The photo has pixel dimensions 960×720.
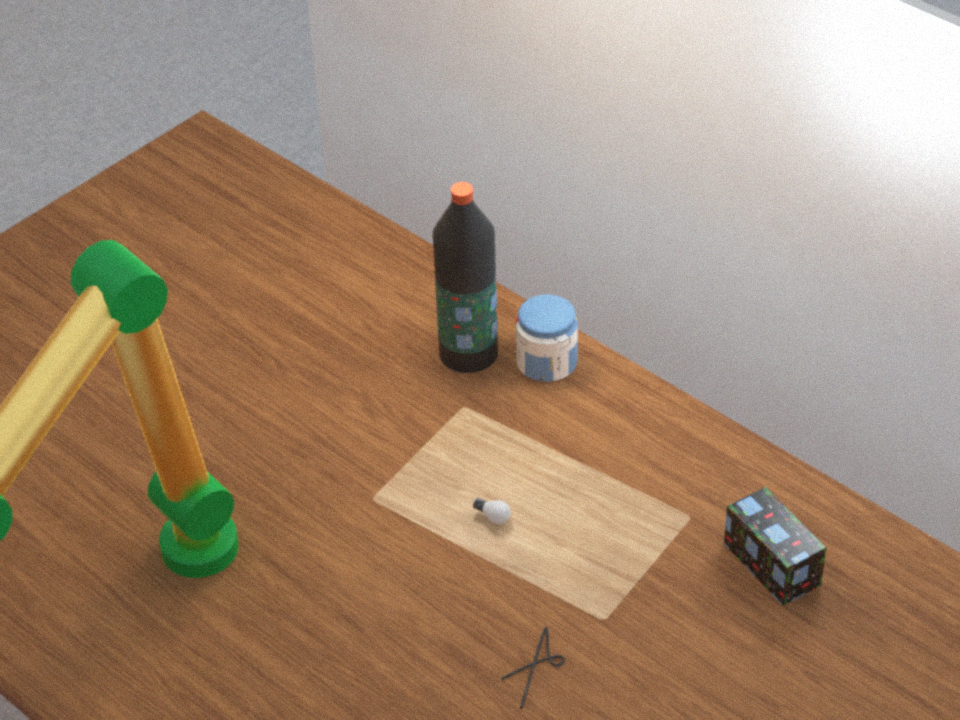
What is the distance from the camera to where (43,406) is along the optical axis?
7.501 ft

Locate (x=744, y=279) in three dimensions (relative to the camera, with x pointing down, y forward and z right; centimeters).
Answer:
(-12.5, 315.6, 41.0)

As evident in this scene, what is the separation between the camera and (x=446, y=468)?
2.856m

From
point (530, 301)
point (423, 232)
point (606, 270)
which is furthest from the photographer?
point (423, 232)

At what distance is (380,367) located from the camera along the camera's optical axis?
300.8 centimetres

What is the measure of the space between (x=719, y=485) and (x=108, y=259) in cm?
93.4

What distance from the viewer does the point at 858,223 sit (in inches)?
114.74

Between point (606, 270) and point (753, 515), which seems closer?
point (753, 515)

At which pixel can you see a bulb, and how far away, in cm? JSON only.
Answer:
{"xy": [493, 510], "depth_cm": 275.8}

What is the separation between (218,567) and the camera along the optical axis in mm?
2717

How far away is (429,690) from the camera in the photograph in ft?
8.458

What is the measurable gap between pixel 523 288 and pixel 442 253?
748 millimetres

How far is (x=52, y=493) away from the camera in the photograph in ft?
9.322

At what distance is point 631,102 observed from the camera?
3117 millimetres

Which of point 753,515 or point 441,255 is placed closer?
point 753,515

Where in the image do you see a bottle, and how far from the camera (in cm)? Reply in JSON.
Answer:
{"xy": [465, 284], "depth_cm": 287.5}

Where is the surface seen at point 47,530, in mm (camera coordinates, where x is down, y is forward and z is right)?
(234, 2792, -592)

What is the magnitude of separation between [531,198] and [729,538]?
906 mm

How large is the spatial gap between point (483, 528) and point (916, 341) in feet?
2.315
